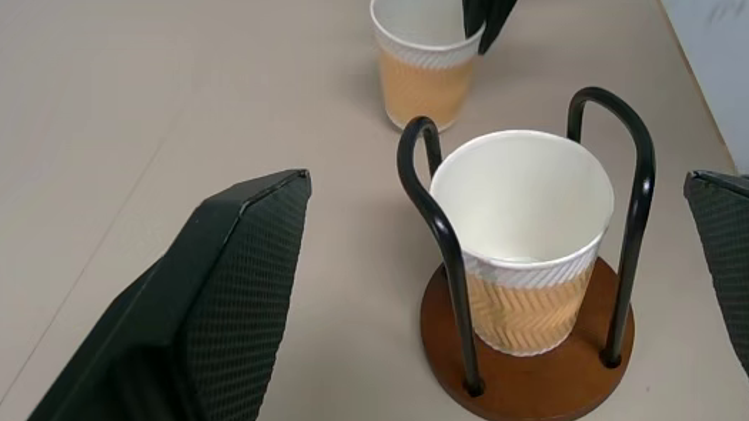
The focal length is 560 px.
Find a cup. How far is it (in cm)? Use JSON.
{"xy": [427, 56], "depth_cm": 33.0}
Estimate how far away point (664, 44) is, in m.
0.422
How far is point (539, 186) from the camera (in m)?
0.259
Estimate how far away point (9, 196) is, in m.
0.383
